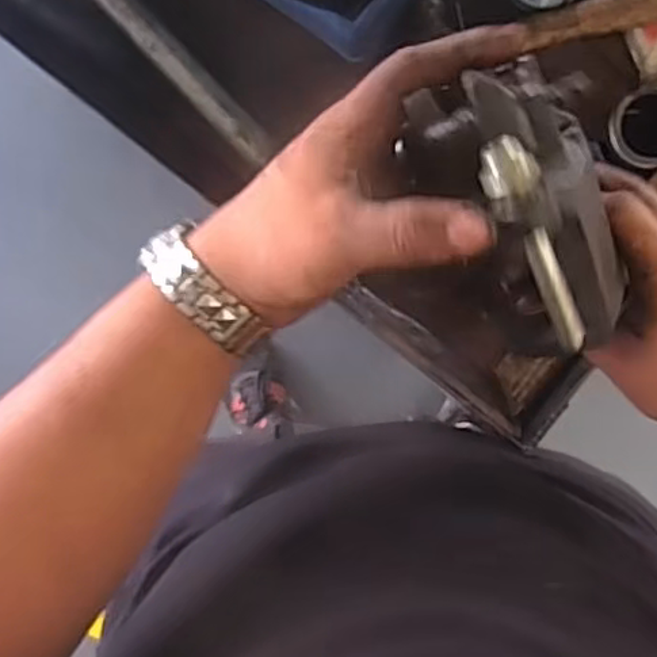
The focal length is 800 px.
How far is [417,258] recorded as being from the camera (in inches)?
11.40

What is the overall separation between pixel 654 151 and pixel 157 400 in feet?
1.26

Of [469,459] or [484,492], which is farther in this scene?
[469,459]

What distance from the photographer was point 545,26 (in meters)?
0.53

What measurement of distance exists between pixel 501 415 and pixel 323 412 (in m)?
0.79

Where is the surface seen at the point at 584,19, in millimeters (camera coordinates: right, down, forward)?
(173, -206, 529)

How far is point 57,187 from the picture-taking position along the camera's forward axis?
1.63 meters

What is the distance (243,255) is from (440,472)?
0.19 m

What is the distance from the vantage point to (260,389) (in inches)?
51.63

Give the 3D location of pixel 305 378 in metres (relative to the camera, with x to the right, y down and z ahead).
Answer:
(-0.031, 0.084, 1.321)

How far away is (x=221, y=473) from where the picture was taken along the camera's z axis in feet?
1.72

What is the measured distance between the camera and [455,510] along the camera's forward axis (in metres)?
0.37

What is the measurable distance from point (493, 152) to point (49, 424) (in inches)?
7.67

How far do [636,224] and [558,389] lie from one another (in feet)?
0.73

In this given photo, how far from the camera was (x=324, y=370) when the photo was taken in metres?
1.31

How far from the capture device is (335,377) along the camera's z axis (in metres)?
1.31

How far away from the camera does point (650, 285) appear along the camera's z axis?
0.34 metres

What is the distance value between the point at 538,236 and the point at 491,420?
25.9 cm

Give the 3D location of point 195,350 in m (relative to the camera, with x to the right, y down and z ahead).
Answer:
(-0.053, 0.010, 0.339)
